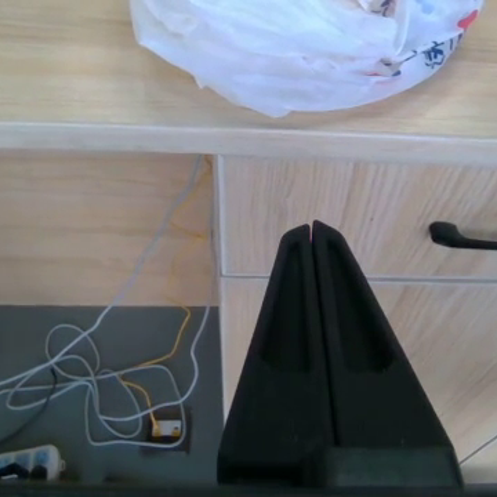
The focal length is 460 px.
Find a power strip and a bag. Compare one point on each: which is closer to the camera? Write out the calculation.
Power strip: pixel (40, 456), depth ≈ 98.1 cm
Bag: pixel (289, 55), depth ≈ 25.7 cm
Compare the depths: 25.7 < 98.1
Closer: bag
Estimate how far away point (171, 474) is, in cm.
100.6
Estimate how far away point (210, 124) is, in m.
0.264
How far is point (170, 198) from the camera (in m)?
0.944
